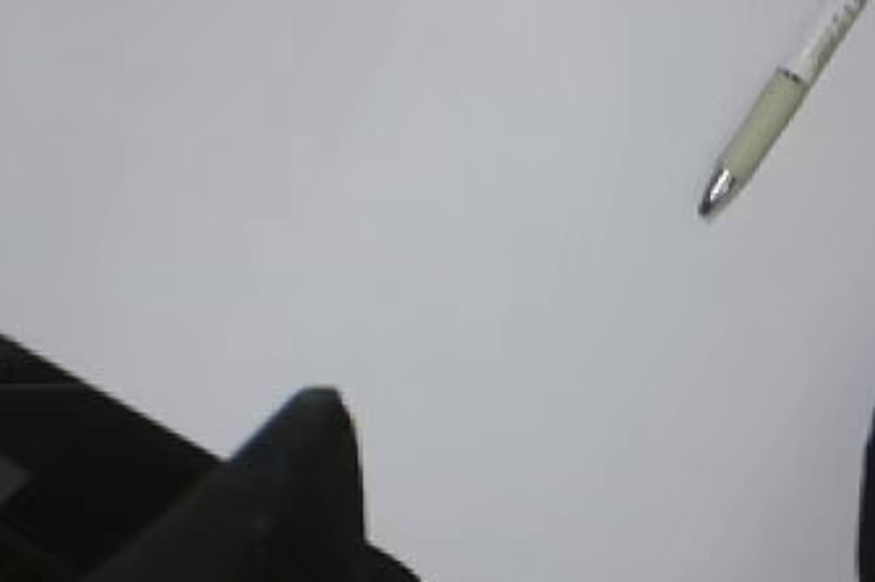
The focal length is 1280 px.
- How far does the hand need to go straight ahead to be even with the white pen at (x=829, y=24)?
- about 29.5 centimeters
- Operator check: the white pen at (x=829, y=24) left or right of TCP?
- right
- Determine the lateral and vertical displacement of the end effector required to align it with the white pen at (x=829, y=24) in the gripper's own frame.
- 7.2 centimeters to the right, then 4.1 centimeters down
